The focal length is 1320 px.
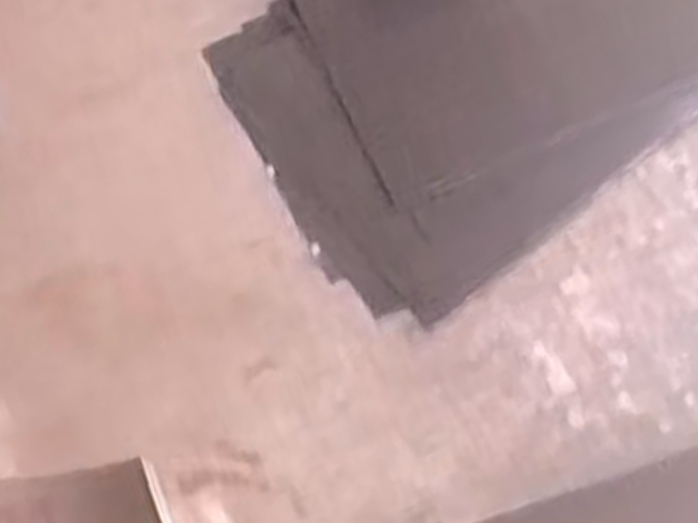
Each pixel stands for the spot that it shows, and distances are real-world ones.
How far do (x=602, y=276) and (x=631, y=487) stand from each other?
0.119 m

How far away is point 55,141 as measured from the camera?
0.711 m

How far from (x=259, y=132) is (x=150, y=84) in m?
0.069

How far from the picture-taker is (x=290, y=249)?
2.261 feet

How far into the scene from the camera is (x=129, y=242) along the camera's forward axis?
682mm

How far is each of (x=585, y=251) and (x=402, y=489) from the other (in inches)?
6.67

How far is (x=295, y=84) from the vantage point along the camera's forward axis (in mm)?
734

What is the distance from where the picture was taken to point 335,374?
66.5 cm

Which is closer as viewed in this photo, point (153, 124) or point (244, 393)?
point (244, 393)

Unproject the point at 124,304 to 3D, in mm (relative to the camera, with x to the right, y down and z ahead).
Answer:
(-115, 22, 667)

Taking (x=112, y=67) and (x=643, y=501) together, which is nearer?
(x=643, y=501)

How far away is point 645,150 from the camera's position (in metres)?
0.739

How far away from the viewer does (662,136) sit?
2.437 feet

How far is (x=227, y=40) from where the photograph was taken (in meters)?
0.744

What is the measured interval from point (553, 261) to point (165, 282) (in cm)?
20.5

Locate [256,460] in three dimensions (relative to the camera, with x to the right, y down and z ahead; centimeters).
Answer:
(-4.5, 9.7, 63.7)

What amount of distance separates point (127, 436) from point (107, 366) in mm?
39

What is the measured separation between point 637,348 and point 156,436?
0.822ft

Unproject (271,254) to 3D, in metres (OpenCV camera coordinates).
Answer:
(-0.040, -0.004, 0.685)

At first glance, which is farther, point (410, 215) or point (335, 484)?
point (410, 215)

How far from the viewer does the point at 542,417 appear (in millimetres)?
665
